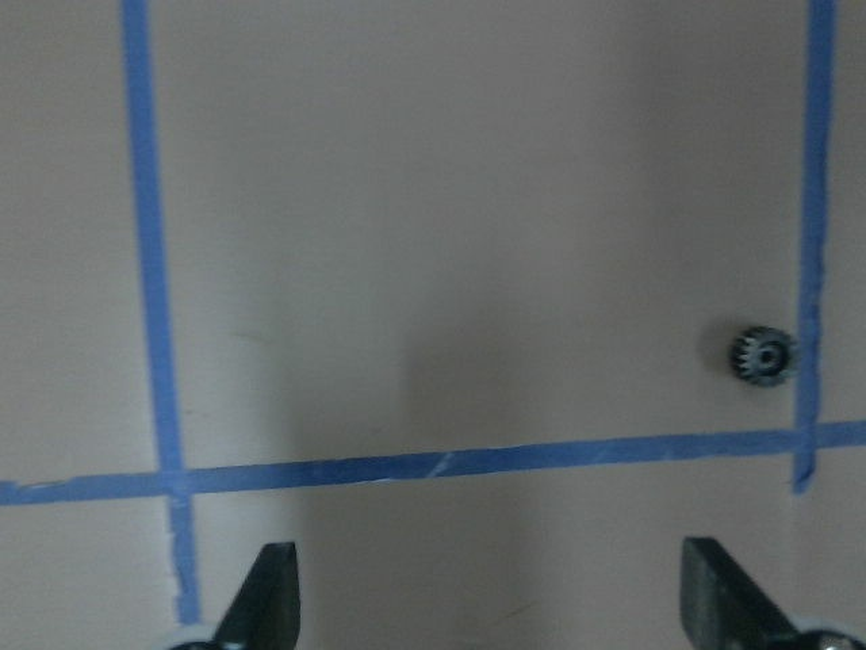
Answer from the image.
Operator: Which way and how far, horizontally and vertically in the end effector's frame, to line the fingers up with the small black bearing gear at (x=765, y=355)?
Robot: right by 10.9 cm / up by 3.9 cm
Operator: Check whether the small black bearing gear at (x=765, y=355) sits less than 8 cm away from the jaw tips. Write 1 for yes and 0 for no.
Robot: 0
